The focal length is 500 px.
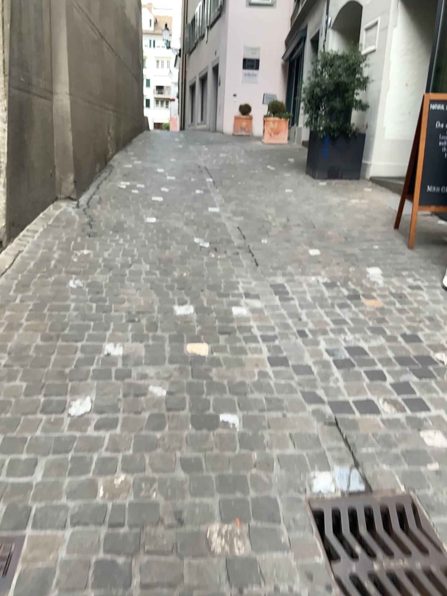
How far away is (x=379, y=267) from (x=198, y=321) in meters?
1.61

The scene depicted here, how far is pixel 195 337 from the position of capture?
8.57 feet

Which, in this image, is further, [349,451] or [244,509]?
[349,451]

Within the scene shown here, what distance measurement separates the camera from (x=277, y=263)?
3738 millimetres

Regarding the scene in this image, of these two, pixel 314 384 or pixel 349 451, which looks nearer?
pixel 349 451

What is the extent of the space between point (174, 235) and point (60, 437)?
2556 millimetres

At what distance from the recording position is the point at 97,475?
1.68 metres

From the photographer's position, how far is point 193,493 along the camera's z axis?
5.41 ft

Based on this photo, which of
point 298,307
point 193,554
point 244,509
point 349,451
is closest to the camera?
point 193,554

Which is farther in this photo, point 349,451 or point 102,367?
point 102,367

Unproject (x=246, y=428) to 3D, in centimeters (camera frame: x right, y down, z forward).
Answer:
(10, 54, 198)

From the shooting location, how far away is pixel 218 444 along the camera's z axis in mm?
1877

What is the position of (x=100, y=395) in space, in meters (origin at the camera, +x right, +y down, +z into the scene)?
(-0.51, 0.43, 2.08)

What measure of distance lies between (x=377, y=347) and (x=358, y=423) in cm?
67

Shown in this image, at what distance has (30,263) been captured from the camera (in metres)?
3.29

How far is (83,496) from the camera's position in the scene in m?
1.60

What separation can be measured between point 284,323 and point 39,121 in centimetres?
278

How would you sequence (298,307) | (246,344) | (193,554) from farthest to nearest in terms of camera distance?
(298,307), (246,344), (193,554)

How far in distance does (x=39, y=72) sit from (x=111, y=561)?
3.89 m

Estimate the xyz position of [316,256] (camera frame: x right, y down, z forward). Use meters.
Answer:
(0.74, -0.28, 3.92)

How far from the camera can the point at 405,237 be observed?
4289 mm

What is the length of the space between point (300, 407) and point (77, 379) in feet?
3.18

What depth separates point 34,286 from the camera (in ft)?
9.77
